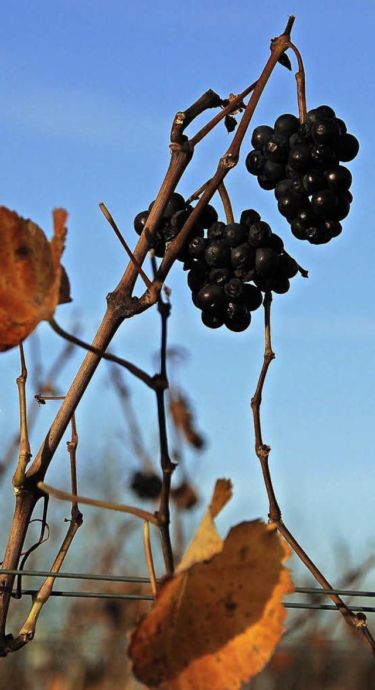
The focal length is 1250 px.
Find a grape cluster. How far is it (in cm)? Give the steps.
Position in the image: (225, 261)
Edge pixels: (149, 206), (282, 293)
Size in pixels = sqrt((282 - 149)**2 + (293 - 206)**2) = 159 px
Real size ~ 9.7 cm
Distance from the camera = focal length * real size / size in pixels = 1250 * 9.7 / 159 = 76.3 cm
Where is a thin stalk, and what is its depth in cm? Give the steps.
Position in the image: (22, 426)
Edge pixels: (18, 488), (22, 344)
Size in pixels = sqrt((22 - 18)**2 + (488 - 344)**2) = 144 px
Real size ~ 8.4 cm
Distance from the camera = focal length * real size / size in pixels = 1250 * 8.4 / 144 = 72.9 cm
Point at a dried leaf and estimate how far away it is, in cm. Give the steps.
Position in the image: (184, 419)
Edge pixels: (170, 390), (200, 449)
Size in pixels = sqrt((200 - 170)**2 + (449 - 390)**2) = 66 px
Real size ~ 6.1 cm
Distance from the camera = focal length * real size / size in pixels = 1250 * 6.1 / 66 = 115.5 cm
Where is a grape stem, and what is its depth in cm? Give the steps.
Position in the image: (300, 83)
Edge pixels: (293, 43), (304, 122)
Size in pixels = sqrt((304 - 293)**2 + (122 - 43)**2) = 80 px
Real size ~ 5.0 cm
Distance from the camera = focal length * real size / size in pixels = 1250 * 5.0 / 80 = 78.1 cm
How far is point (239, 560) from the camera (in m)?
0.580
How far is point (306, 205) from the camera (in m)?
0.776
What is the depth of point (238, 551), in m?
0.581
